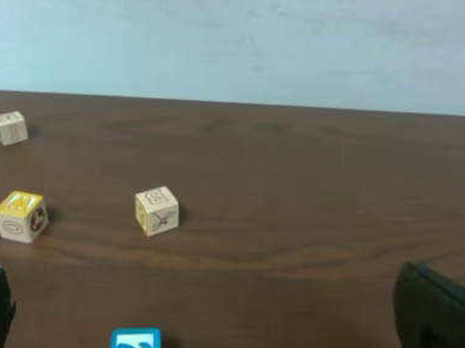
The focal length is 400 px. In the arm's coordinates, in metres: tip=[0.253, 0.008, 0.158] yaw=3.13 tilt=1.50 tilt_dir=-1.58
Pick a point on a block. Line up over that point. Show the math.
Block: at (155, 201)
Going straight down, the gripper lands: below the picture
Gap right in the picture ~ -0.037 m
Gap up in the picture ~ 0.222 m
Picture right, in the arm's axes = (cos(yaw), sin(yaw)) = (cos(3.13), sin(3.13)) = (-1.000, 0.012)
Picture up, in the arm's axes = (-sin(yaw), cos(yaw)) = (-0.012, -1.000)
Move = gap right * picture right + gap up * picture up = -0.037 * (-1.000, 0.012) + 0.222 * (-0.012, -1.000) = (0.034, -0.222) m
Target = tip + move = (0.253, 0.008) + (0.034, -0.222) = (0.287, -0.214) m
Distance to move = sqrt(0.034**2 + (-0.222)**2) = 0.225 m
Lined up already (within 0.02 m)? 0.225 >= 0.02, so no
